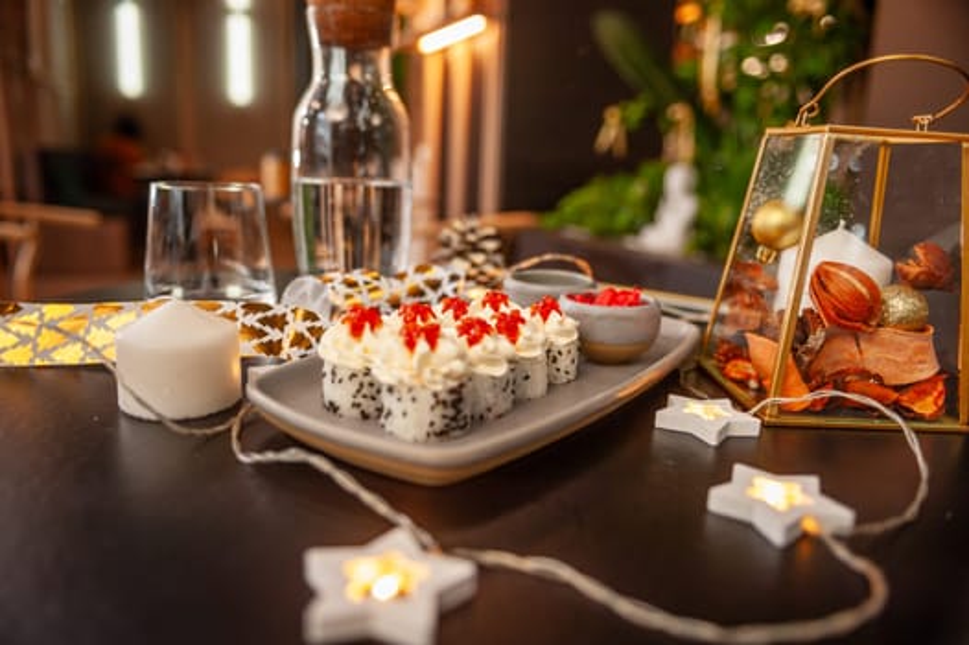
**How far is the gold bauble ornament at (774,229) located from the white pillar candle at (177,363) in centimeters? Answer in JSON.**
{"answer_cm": 37.4}

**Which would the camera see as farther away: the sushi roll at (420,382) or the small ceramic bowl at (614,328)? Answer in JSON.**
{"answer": "small ceramic bowl"}

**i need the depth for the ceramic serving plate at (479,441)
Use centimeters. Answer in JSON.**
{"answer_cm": 51.8}

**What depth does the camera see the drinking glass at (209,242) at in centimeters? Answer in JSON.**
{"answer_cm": 75.4}

